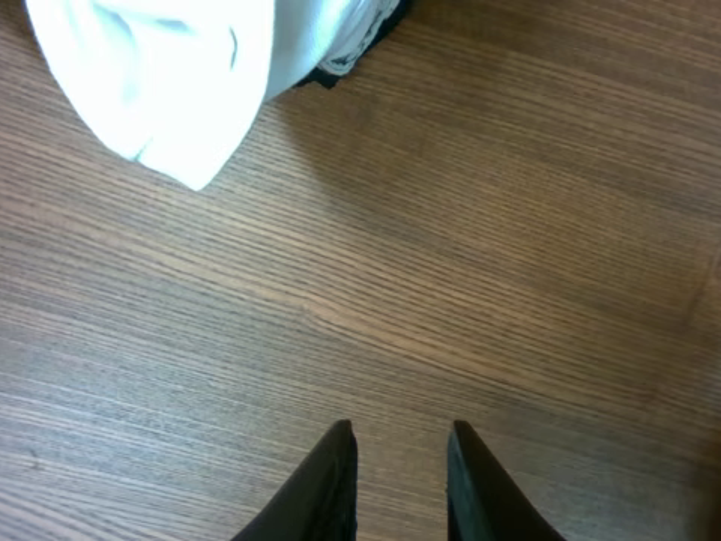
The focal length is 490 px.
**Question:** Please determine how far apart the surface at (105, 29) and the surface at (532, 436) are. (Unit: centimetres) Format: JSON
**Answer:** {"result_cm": 21.4}

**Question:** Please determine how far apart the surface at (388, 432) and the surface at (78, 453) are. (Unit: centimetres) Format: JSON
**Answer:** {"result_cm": 14.2}

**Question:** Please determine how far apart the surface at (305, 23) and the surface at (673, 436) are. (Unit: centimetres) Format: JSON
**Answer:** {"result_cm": 23.2}

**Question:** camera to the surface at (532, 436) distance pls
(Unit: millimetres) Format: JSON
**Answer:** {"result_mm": 217}

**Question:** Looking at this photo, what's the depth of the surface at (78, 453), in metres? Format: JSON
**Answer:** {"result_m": 0.234}

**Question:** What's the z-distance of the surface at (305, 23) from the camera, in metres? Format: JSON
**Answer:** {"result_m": 0.095}

